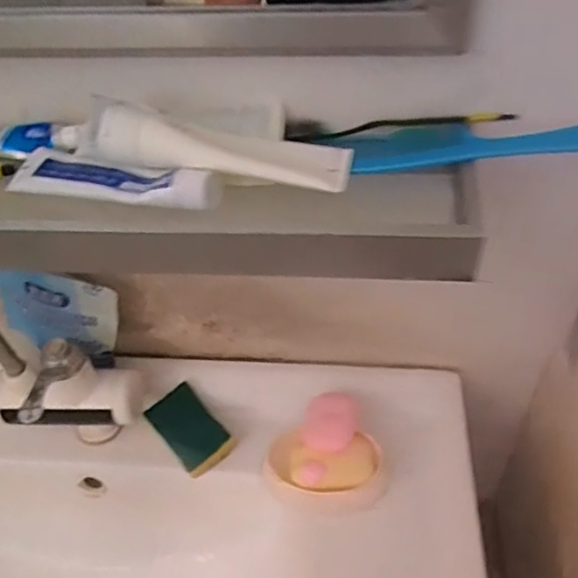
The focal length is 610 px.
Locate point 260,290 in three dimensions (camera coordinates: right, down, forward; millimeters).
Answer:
(-30, 1, 648)

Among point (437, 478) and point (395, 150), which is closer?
point (395, 150)

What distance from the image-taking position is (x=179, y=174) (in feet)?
1.349

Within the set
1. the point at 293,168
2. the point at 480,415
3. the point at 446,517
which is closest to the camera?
the point at 293,168

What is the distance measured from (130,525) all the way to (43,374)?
21.9cm

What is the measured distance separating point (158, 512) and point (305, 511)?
182 mm

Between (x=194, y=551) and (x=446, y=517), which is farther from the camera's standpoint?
(x=194, y=551)

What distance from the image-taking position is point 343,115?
462 mm

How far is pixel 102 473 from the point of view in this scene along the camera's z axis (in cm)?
67.6

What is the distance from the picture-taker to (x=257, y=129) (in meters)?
0.456

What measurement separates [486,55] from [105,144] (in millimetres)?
275

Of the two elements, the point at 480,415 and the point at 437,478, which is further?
the point at 480,415

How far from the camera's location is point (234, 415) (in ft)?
2.179

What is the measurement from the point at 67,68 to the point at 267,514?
1.440 feet

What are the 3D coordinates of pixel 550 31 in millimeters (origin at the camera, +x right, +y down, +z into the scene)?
(181, -179, 422)

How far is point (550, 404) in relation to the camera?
629mm

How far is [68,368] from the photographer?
0.596 metres

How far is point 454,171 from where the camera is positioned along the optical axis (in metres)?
0.434

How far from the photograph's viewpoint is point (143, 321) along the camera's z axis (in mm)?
674

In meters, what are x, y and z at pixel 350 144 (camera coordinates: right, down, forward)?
(0.046, -0.108, 0.458)

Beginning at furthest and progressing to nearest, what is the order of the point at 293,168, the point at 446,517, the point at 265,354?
the point at 265,354 > the point at 446,517 > the point at 293,168

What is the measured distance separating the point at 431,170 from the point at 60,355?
385mm

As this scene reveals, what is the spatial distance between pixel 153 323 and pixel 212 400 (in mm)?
108
